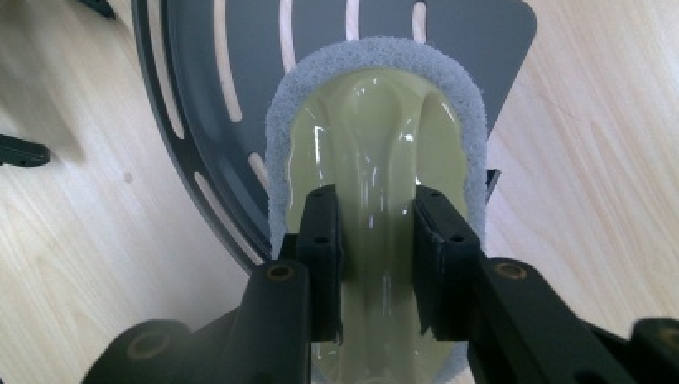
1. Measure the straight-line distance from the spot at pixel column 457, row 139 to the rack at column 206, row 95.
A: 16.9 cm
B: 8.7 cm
A
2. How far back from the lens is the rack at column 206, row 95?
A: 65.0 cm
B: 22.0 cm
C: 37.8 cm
B
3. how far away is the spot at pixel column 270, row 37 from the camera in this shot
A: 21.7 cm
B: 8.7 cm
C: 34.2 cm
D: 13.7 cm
A
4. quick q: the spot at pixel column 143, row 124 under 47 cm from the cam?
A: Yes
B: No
A
